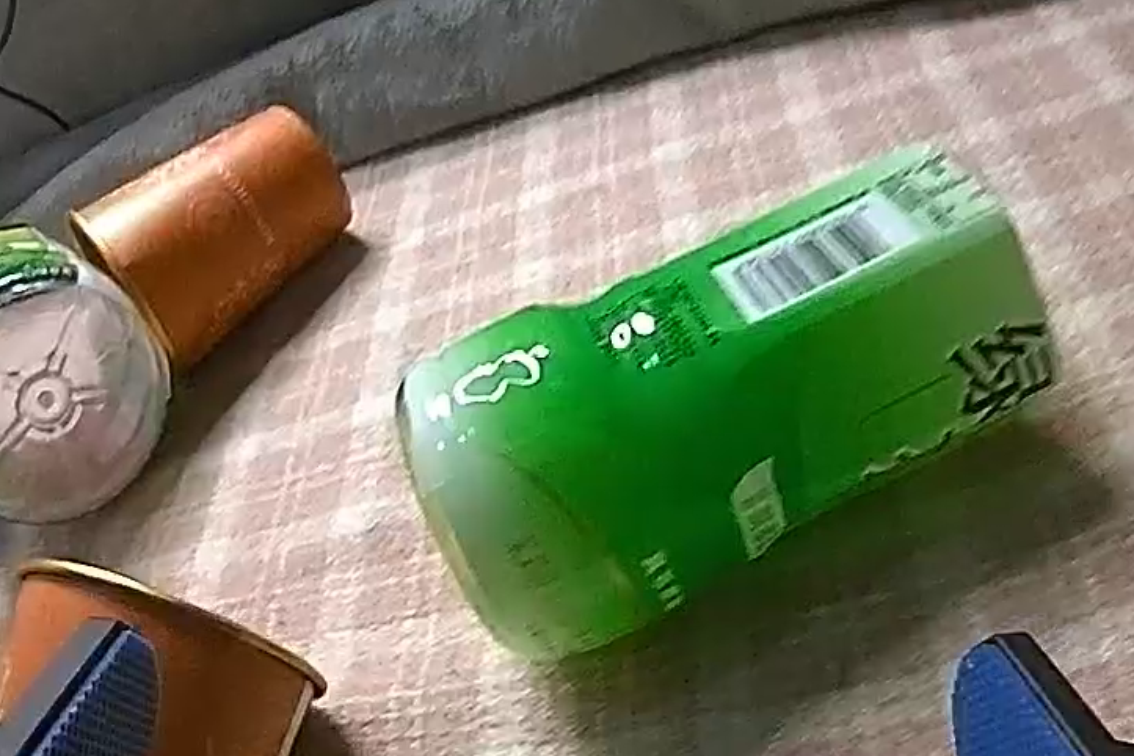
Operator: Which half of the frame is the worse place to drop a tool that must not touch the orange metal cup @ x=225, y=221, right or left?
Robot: left
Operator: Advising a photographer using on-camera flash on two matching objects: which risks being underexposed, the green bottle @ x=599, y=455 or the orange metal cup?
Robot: the orange metal cup
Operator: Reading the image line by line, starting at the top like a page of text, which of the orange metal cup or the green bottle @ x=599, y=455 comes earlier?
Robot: the orange metal cup
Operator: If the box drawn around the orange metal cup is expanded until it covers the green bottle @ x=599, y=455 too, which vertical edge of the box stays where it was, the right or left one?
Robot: left
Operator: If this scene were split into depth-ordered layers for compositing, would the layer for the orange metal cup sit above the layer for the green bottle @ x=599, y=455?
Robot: no
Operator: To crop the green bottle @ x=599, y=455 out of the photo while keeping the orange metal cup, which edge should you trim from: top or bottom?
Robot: bottom
